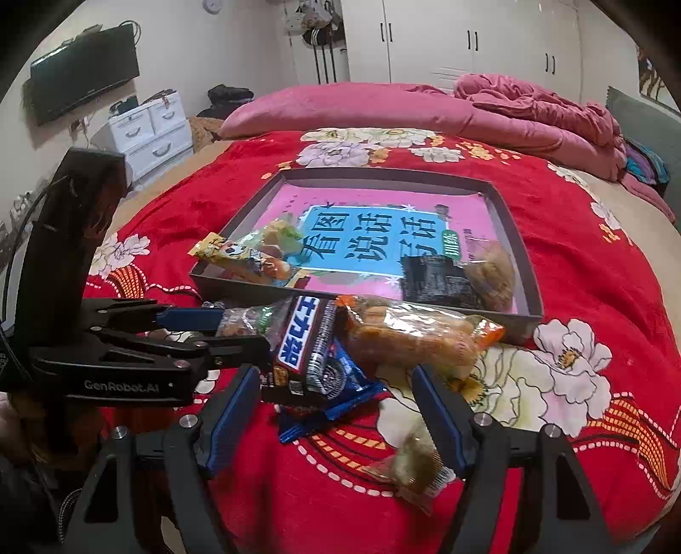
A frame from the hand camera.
> Is the separation between the dark chocolate bar located at 302,341 and the camera under 37 cm? (Y/N)
Y
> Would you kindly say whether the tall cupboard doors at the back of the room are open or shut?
They are shut.
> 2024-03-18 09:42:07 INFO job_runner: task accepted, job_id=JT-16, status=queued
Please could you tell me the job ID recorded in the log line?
The job ID is JT-16.
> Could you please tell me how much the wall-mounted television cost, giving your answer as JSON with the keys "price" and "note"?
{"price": null, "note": "The photo can't show what the television cost."}
> Quick one: depth of the spot at pixel 280,494? Use a full sentence.
The range from the camera to the spot at pixel 280,494 is 12.2 cm.
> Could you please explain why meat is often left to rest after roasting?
Resting lets the juices settle back through the meat, so less runs out when it is carved.
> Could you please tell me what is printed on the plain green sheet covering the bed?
The bed cover is actually red, and it isn't plain, as it has large pale flowers printed on it.
